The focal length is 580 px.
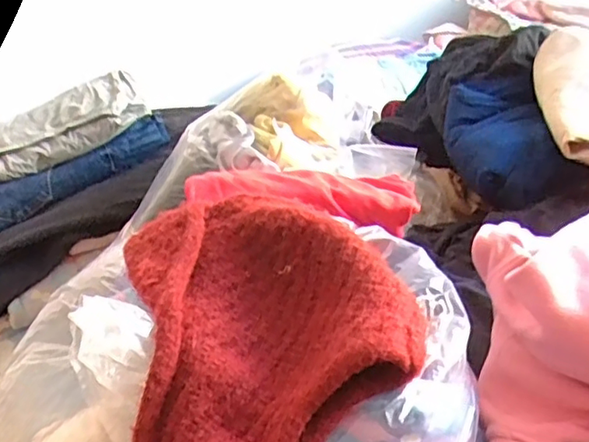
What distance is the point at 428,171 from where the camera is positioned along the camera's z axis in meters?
0.871

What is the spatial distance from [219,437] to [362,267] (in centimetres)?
15.7

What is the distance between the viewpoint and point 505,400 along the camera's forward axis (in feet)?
1.768

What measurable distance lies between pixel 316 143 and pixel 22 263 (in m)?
0.481

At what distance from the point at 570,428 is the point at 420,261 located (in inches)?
7.37

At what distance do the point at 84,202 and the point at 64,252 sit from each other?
84 millimetres

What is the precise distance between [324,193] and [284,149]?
16.8 centimetres

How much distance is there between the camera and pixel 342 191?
2.001 feet

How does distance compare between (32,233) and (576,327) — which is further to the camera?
(32,233)

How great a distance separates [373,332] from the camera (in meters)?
0.380

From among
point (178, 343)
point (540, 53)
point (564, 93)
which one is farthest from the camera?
point (540, 53)

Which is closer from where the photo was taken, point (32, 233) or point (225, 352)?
point (225, 352)

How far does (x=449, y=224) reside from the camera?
800 mm

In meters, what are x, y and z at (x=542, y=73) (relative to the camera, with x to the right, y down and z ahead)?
(0.317, -0.188, 0.747)

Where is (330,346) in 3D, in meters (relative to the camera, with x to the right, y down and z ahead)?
(0.024, 0.086, 0.397)

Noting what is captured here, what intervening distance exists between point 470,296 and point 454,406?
21.2 centimetres

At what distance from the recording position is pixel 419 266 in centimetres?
49.5

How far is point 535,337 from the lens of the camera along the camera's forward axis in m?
0.476

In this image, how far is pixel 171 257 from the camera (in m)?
0.468

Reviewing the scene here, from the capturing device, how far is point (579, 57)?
0.724 metres

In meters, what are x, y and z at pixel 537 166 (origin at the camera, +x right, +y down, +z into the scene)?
(0.284, -0.064, 0.685)

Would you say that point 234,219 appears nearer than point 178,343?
No

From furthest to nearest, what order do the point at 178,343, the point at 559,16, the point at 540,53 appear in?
the point at 559,16, the point at 540,53, the point at 178,343
